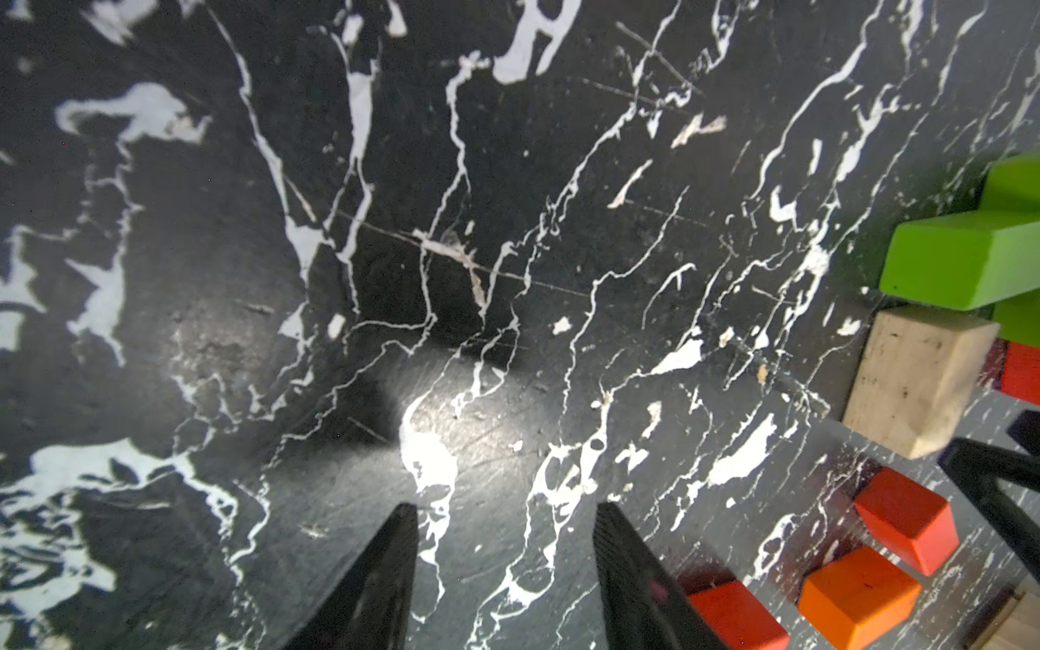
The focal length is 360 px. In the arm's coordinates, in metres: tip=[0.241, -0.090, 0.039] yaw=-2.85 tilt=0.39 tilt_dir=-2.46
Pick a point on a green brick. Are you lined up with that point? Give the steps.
Green brick: at (940, 278)
Spot straight below the gripper: (479, 453)
Error right in the image ≈ 0.189 m
Error up in the image ≈ 0.046 m
Image right, in the arm's axes = (cos(yaw), sin(yaw)) = (cos(-2.85), sin(-2.85)) = (-0.958, -0.287)
Image up, in the arm's axes = (-sin(yaw), cos(yaw)) = (0.287, -0.958)
Move = error right × image right + error up × image up = 0.189 × (-0.958, -0.287) + 0.046 × (0.287, -0.958) = (-0.168, -0.098) m
New position = tip + move = (0.241, -0.090) + (-0.168, -0.098) = (0.073, -0.188) m
Length of the move = √((-0.168)² + (-0.098)²) = 0.194 m
Lined up (within 0.02 m)? 0.194 ≥ 0.02, so no
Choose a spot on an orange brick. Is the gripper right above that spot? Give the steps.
Orange brick: at (861, 594)
Spot straight below the gripper: (479, 453)
Error right in the image ≈ 0.230 m
Error up in the image ≈ -0.141 m
Image right, in the arm's axes = (cos(yaw), sin(yaw)) = (cos(-2.85), sin(-2.85)) = (-0.958, -0.287)
Image up, in the arm's axes = (-sin(yaw), cos(yaw)) = (0.287, -0.958)
Move = error right × image right + error up × image up = 0.230 × (-0.958, -0.287) + (-0.141) × (0.287, -0.958) = (-0.261, 0.069) m
New position = tip + move = (0.241, -0.090) + (-0.261, 0.069) = (-0.020, -0.021) m
Length of the move = √((-0.261)² + 0.069²) = 0.270 m
Lined up (within 0.02 m)? 0.270 ≥ 0.02, so no
